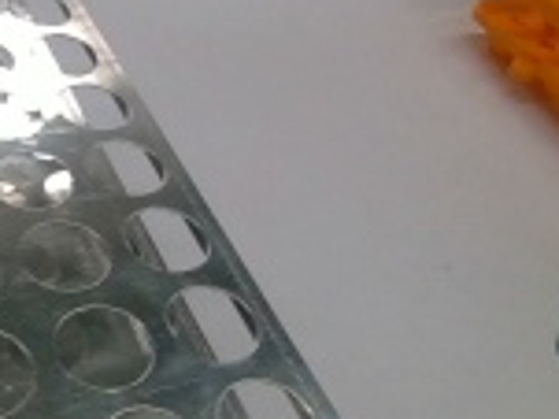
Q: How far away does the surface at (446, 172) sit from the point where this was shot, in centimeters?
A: The surface at (446, 172) has a depth from the camera of 35.6cm.
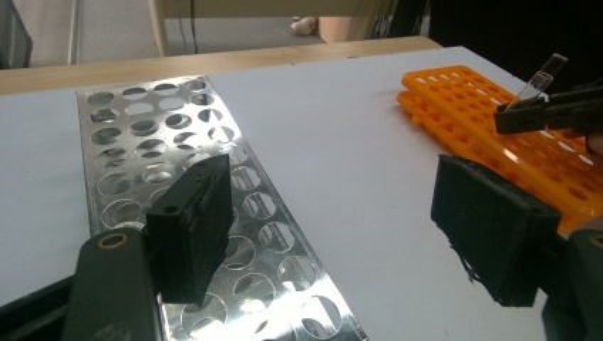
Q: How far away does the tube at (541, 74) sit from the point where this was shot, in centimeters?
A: The tube at (541, 74) has a depth from the camera of 32.8cm.
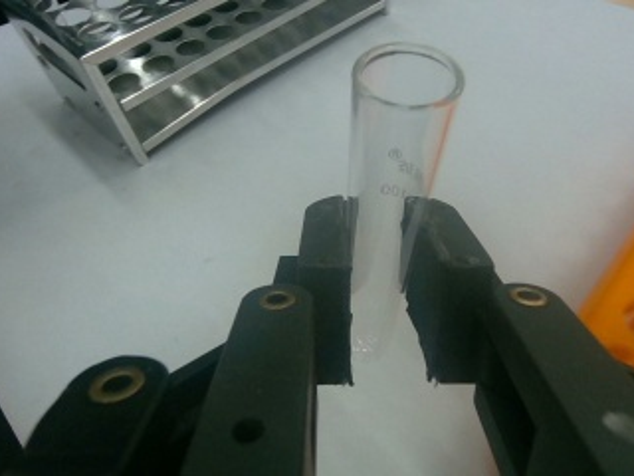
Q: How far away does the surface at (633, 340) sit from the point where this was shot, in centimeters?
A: The surface at (633, 340) has a depth from the camera of 13.3cm.
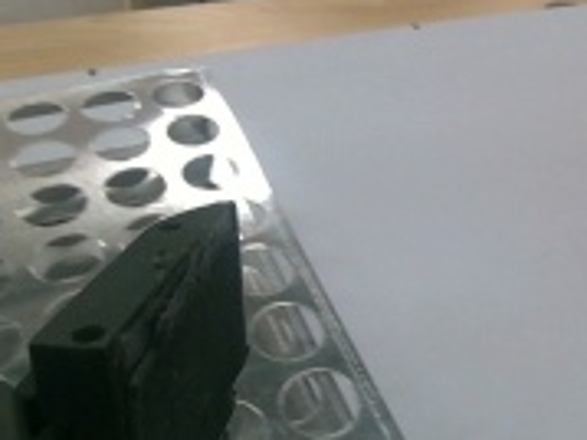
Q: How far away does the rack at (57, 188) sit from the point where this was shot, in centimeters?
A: The rack at (57, 188) has a depth from the camera of 23.2cm.
